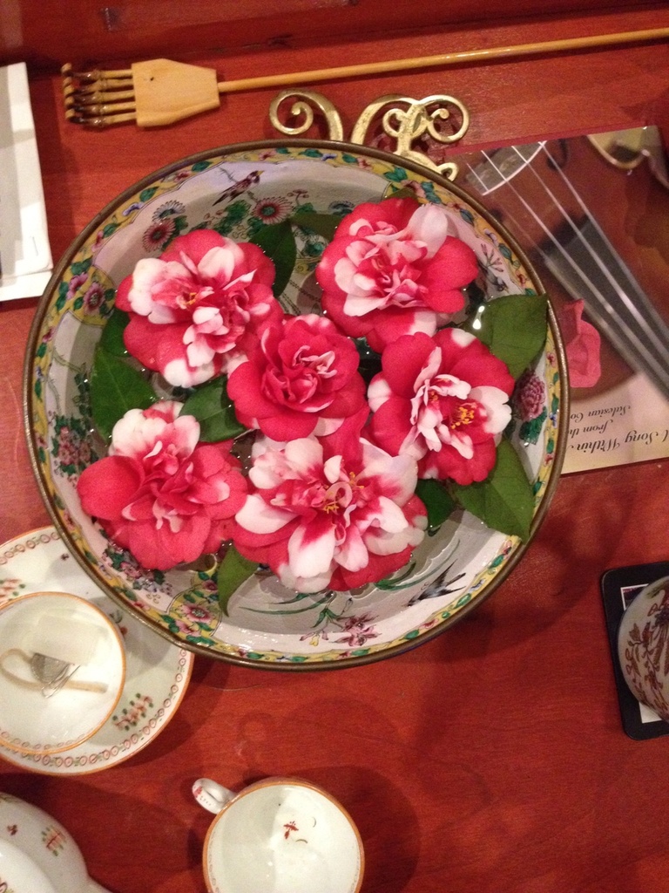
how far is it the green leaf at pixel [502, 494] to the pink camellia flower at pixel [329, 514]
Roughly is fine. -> About 9 centimetres
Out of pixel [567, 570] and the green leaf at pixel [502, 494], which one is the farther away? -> Pixel [567, 570]
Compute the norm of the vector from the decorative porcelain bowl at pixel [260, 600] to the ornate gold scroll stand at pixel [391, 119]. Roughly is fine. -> About 27 centimetres
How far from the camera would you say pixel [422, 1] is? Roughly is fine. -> About 47 centimetres
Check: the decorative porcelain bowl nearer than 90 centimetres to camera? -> Yes
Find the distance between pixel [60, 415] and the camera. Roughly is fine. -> About 43 centimetres
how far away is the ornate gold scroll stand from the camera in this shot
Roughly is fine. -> About 49 centimetres
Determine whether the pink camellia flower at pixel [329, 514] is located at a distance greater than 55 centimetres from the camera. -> No
